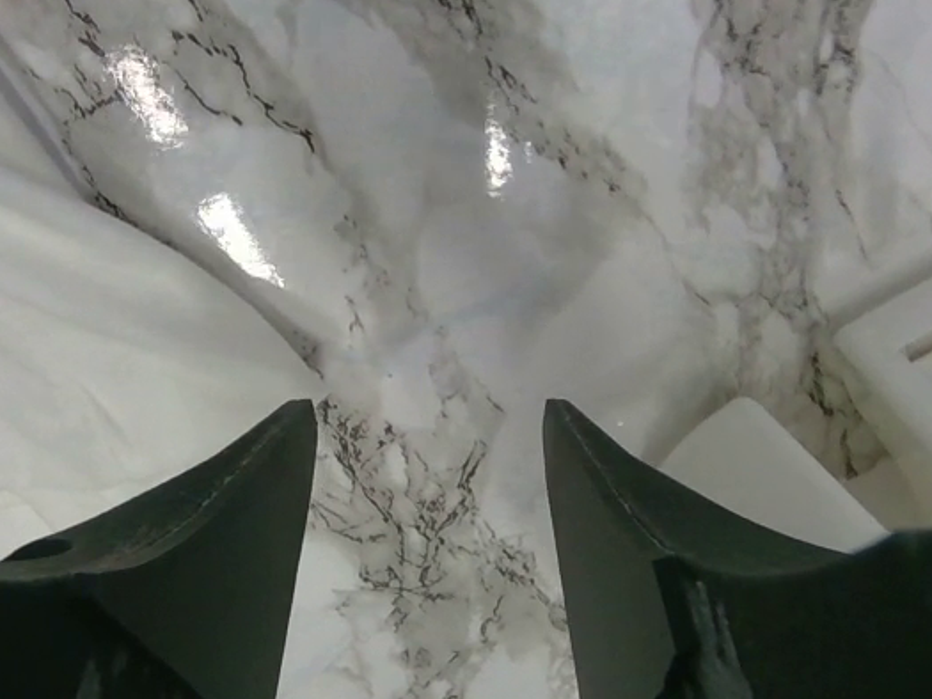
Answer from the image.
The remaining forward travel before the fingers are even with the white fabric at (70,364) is 3 centimetres.
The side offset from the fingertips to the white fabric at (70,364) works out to 10 centimetres to the left.
